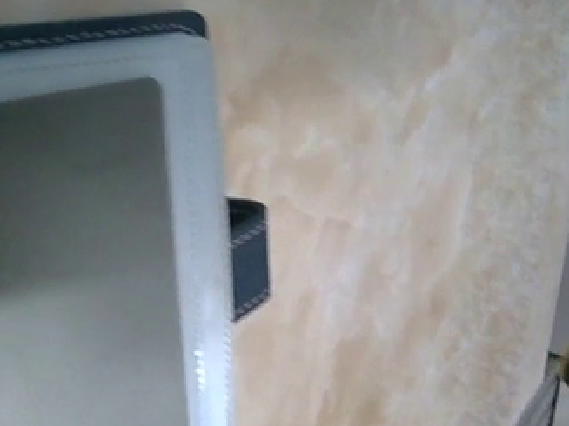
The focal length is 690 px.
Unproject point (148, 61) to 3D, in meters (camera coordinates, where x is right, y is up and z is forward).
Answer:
(-0.024, 0.027, 0.123)

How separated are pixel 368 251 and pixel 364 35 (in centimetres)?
7.3

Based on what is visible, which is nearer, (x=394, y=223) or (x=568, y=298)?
(x=394, y=223)

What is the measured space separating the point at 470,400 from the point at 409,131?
0.209 metres

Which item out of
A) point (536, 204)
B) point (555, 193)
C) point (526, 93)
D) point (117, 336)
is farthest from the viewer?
point (555, 193)

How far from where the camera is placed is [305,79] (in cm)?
19.4

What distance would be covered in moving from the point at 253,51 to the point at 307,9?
2.6cm

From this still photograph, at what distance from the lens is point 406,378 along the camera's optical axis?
0.305 metres

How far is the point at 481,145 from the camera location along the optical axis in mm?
333

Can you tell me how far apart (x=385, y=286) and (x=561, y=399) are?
1.530 feet

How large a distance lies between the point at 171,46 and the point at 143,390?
66mm

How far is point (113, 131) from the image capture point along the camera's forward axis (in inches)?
4.67

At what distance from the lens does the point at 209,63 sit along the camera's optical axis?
13.6 cm

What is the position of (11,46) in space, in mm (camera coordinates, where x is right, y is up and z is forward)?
(-42, 26, 105)

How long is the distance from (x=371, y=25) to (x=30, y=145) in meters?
0.142

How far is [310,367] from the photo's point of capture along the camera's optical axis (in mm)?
225

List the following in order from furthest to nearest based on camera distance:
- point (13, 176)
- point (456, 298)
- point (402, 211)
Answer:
1. point (456, 298)
2. point (402, 211)
3. point (13, 176)

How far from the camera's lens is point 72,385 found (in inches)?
4.61

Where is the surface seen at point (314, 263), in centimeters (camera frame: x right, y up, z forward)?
(0.9, -1.6, 21.6)

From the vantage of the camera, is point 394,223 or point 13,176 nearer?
point 13,176

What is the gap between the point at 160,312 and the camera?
13.2cm

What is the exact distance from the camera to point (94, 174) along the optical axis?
0.380ft

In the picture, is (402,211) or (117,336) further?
(402,211)
